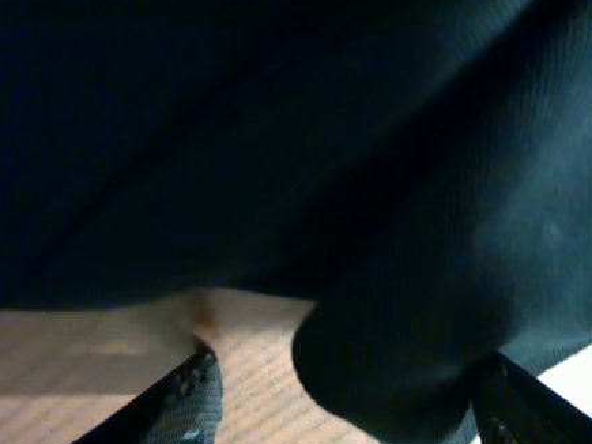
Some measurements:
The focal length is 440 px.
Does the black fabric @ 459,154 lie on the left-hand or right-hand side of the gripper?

right

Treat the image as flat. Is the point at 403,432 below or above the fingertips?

below

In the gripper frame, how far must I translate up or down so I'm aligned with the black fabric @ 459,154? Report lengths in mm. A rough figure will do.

up: 49

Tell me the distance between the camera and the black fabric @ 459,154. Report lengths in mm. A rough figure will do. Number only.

75

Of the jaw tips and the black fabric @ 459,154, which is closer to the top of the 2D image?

the black fabric @ 459,154

